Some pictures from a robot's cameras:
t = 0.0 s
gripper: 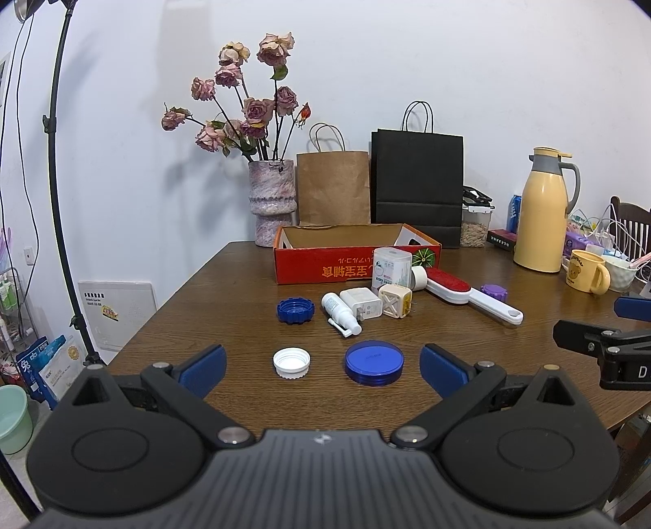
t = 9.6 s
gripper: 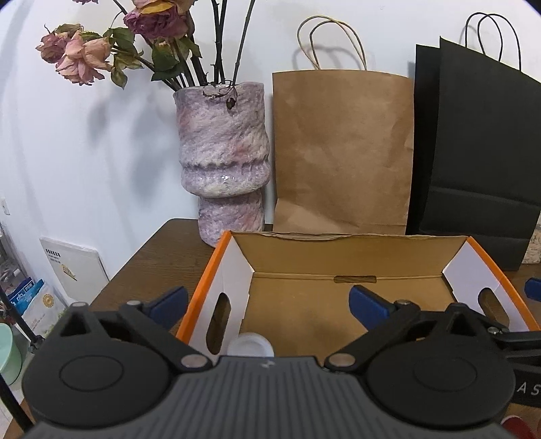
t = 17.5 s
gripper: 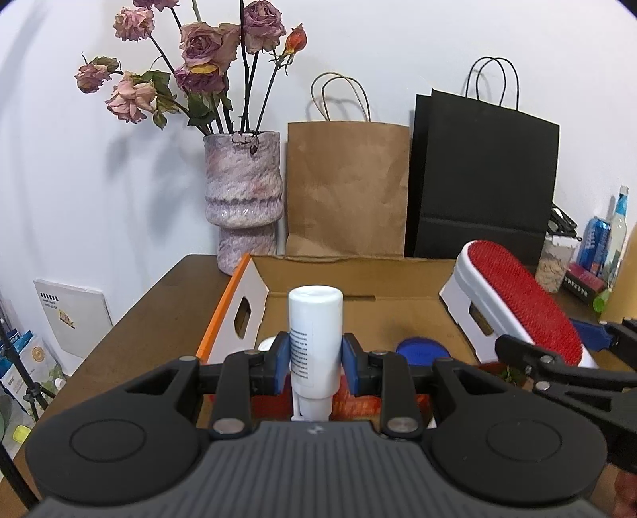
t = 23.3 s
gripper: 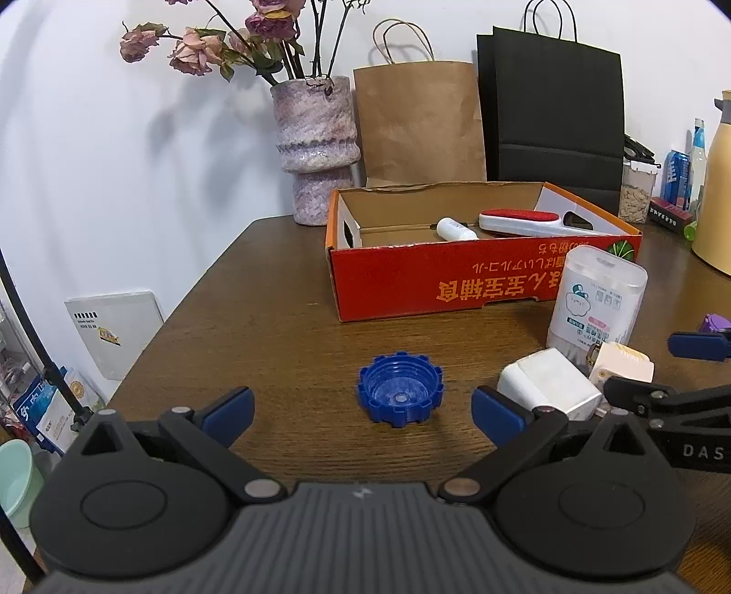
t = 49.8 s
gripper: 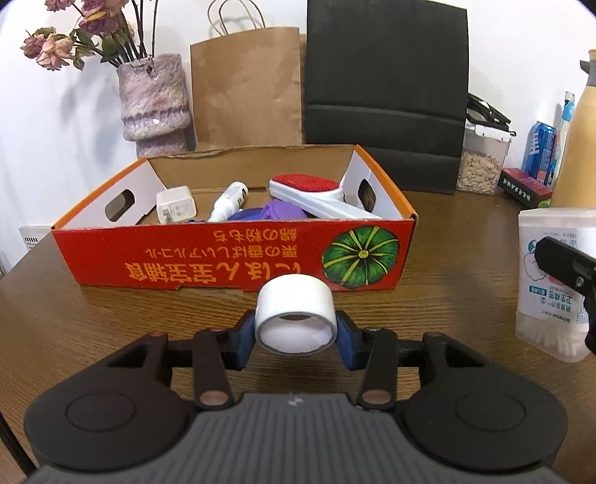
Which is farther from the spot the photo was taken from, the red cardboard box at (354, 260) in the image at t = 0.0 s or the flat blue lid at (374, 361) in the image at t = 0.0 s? the red cardboard box
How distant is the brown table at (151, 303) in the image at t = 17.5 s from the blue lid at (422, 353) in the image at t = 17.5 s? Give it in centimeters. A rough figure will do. 39 cm
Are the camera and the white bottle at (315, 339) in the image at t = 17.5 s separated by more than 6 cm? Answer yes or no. yes
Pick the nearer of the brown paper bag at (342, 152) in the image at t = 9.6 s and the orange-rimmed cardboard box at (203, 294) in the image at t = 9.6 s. the orange-rimmed cardboard box
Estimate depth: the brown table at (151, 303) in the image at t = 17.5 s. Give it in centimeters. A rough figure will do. 41 cm
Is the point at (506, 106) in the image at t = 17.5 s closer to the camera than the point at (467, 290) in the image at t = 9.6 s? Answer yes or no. no
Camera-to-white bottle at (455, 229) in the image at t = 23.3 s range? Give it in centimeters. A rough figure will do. 41 cm
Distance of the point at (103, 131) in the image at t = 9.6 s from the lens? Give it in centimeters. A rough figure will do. 45 cm
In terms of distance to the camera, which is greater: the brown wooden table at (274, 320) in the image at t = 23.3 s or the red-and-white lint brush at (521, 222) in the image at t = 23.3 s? the red-and-white lint brush
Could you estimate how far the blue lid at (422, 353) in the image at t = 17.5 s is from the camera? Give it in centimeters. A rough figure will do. 31 cm
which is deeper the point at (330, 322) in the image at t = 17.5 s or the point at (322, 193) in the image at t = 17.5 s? the point at (322, 193) in the image at t = 17.5 s
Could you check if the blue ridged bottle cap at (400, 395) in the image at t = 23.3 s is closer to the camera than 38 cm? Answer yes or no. yes
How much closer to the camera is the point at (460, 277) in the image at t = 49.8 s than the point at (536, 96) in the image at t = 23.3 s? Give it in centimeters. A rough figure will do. 17 cm
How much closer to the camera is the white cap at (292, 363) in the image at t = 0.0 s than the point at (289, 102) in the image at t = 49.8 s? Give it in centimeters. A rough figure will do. 9 cm
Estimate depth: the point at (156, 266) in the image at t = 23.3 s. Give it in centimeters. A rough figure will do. 72 cm
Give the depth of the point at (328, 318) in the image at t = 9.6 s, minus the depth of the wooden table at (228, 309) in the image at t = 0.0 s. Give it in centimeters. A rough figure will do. -22 cm
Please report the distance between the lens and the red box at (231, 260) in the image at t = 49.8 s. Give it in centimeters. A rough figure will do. 21 cm
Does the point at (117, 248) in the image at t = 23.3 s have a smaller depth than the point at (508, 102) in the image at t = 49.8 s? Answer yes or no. no
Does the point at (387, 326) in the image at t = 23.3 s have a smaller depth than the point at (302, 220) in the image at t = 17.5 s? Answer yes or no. yes
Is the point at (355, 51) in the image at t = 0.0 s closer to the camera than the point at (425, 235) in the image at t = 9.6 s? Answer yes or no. no
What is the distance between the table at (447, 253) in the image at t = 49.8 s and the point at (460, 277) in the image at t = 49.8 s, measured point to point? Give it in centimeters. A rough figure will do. 4 cm
